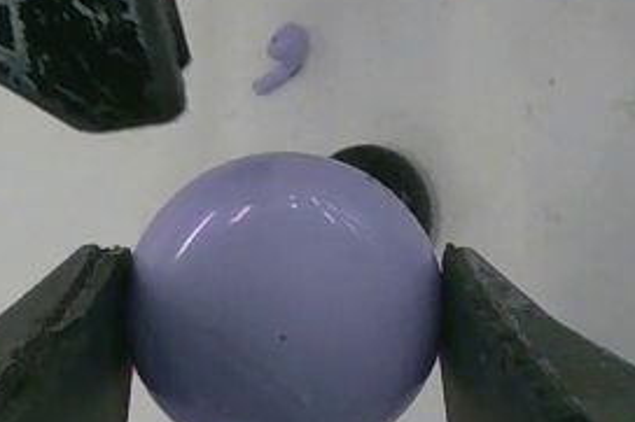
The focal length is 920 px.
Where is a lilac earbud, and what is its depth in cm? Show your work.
Location: (290, 45)
Endpoints: (267, 91), (300, 26)
Size in pixels = √((300 - 267)² + (91 - 26)²) = 73 px
Actual size ≈ 2.9 cm
Depth = focal length × actual size / size in pixels = 920 × 2.9 / 73 = 36.5 cm
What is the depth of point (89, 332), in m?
0.114
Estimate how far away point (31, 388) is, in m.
0.091
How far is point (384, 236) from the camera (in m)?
0.133
